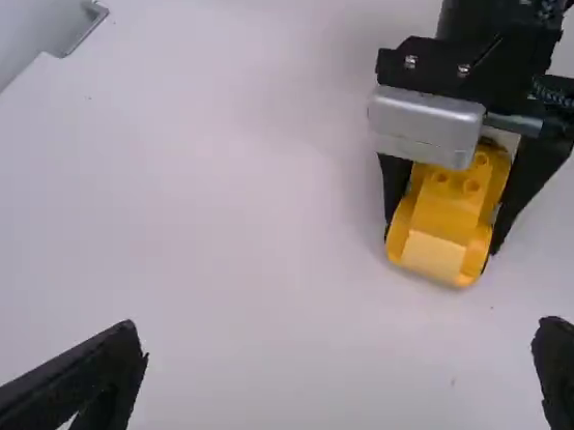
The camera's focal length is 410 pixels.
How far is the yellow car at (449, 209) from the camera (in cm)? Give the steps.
Real span ~ 5.3 cm
Edge pixels: (401, 198), (493, 220)
Span in the image = sqrt((493 - 401)**2 + (220 - 198)**2) = 95 px
Depth = focal length * real span / span in the image = 410 * 5.3 / 95 = 22.9 cm
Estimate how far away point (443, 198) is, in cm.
21.7
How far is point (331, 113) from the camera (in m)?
0.30
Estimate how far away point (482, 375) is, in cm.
22.5
